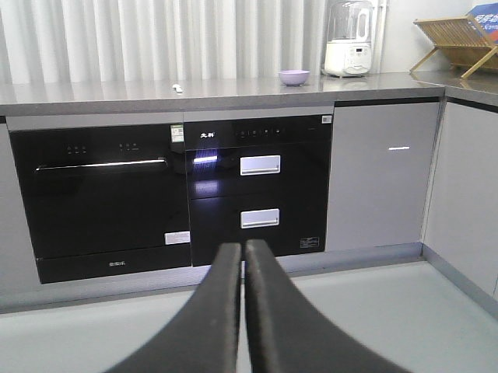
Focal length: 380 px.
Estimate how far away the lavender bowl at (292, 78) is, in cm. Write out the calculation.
Physical span ≈ 11.9 cm
Opposite edges: (279, 78), (308, 78)
Span in the image = 308 - 279 = 29 px
Distance = focal length * physical span / span in the image = 380 * 11.9 / 29 = 155.9 cm
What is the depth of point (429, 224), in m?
1.709
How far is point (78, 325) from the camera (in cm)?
144.3
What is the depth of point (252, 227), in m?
1.598
